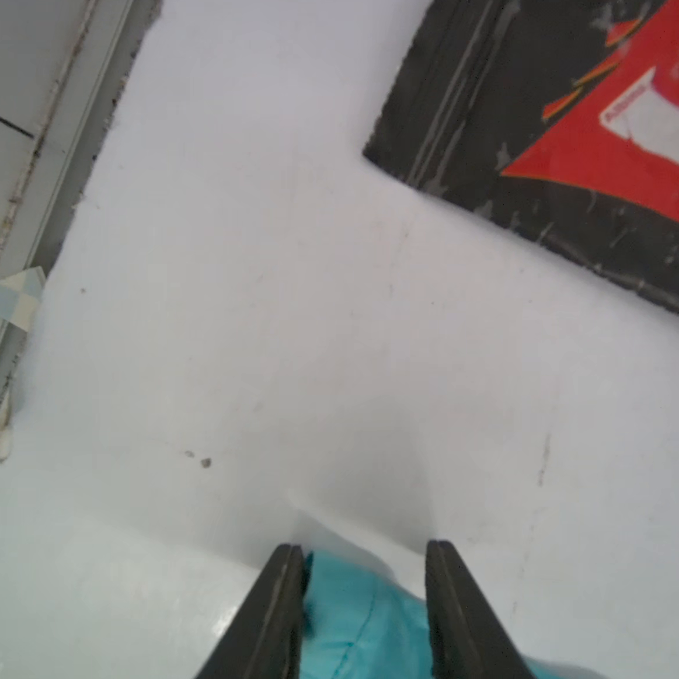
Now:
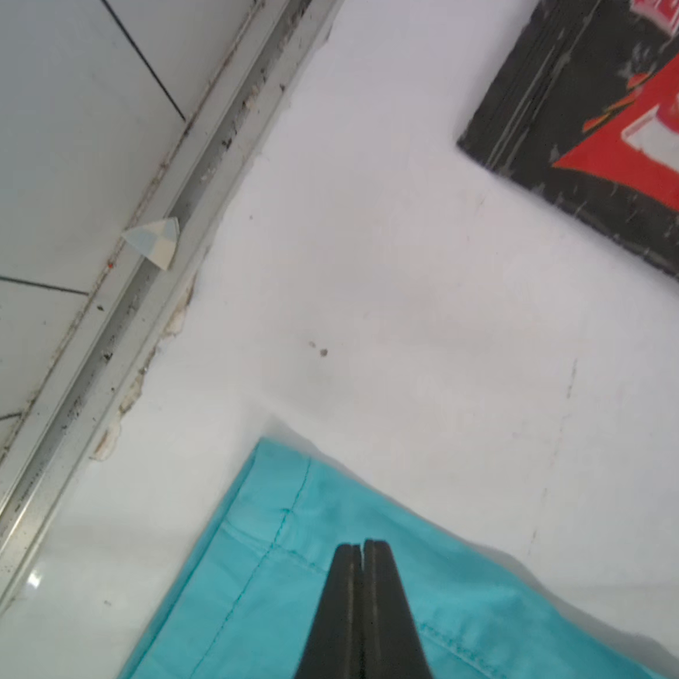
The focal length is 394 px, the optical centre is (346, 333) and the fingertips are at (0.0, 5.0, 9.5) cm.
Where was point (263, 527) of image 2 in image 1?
out of view
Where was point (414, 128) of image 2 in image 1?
[300, 135]
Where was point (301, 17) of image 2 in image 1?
out of view
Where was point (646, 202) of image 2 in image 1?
[639, 216]
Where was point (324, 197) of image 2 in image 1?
[182, 249]
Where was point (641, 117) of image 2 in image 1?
[628, 89]
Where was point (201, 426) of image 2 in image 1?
[52, 575]
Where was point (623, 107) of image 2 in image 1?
[601, 76]
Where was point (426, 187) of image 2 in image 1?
[325, 220]
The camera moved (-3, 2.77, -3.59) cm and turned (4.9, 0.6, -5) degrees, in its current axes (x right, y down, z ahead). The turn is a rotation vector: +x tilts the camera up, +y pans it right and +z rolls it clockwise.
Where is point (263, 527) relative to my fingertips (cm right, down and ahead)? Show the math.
Same point in image 1: out of view, so can't triangulate
Estimated depth ≈ 12.4 cm
Right of the camera ≈ -2.6 cm
Down from the camera ≈ 5.7 cm
From the fingertips = (right, down, depth) - fingertips = (-2.6, 5.7, 12.4) - (0.0, 5.0, 9.5) = (-2.6, 0.7, 2.9) cm
Between the fingers? no
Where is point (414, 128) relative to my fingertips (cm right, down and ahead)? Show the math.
Same point in image 1: (300, 135)
Lens distortion: small
Without the rotation = (300, 135) rotated by (-4.9, -0.6, 5) degrees = (313, 172)
Disparity in x = 313 - 414 = -101 px
Pixels from centre = 313 - 346 = -33 px
Depth = (focal length * move right - pixels from centre * move ahead) / disparity = (394 * (-3) - (-33) * (-3.59)) / (-101) = (-1182 - 118.47) / (-101) = -1300.47 / (-101) = 12.9 cm
Right of the camera ≈ 2.2 cm
Down from the camera ≈ -6.3 cm
From the fingertips = (right, down, depth) - fingertips = (2.2, -6.3, 12.9) - (0.0, 5.0, 9.5) = (2.2, -11.3, 3.4) cm
Between the fingers? no
